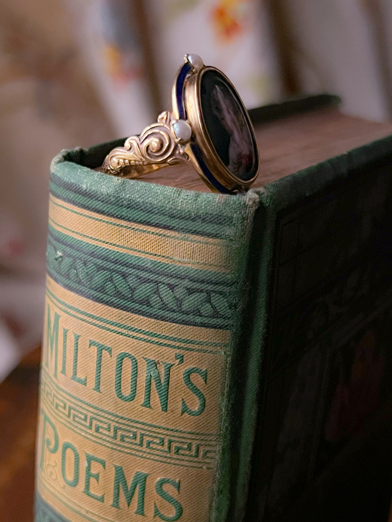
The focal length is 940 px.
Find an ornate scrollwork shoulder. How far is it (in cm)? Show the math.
Position in the image: (147, 150)
Edges: (105, 171), (174, 136)
Span in the image = sqrt((174 - 105)**2 + (171 - 136)**2) = 77 px
Actual span ~ 1.2 cm
Distance from the camera = focal length * actual span / span in the image = 940 * 1.2 / 77 = 14.6 cm
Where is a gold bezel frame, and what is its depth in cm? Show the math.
Position in the image: (203, 133)
Edges: (185, 56), (229, 191)
Span in the image = sqrt((229 - 185)**2 + (191 - 56)**2) = 142 px
Actual span ~ 2.1 cm
Distance from the camera = focal length * actual span / span in the image = 940 * 2.1 / 142 = 13.9 cm
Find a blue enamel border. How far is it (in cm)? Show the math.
Position in the image: (193, 145)
Edges: (182, 67), (221, 193)
Span in the image = sqrt((221 - 182)**2 + (193 - 67)**2) = 132 px
Actual span ~ 2.0 cm
Distance from the camera = focal length * actual span / span in the image = 940 * 2.0 / 132 = 14.2 cm
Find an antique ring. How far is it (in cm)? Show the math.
Position in the image: (196, 133)
Edges: (104, 162), (248, 117)
Span in the image = sqrt((248 - 104)**2 + (162 - 117)**2) = 151 px
Actual span ~ 2.3 cm
Distance from the camera = focal length * actual span / span in the image = 940 * 2.3 / 151 = 14.3 cm
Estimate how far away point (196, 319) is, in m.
0.137
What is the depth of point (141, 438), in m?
0.144
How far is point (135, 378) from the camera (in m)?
0.142
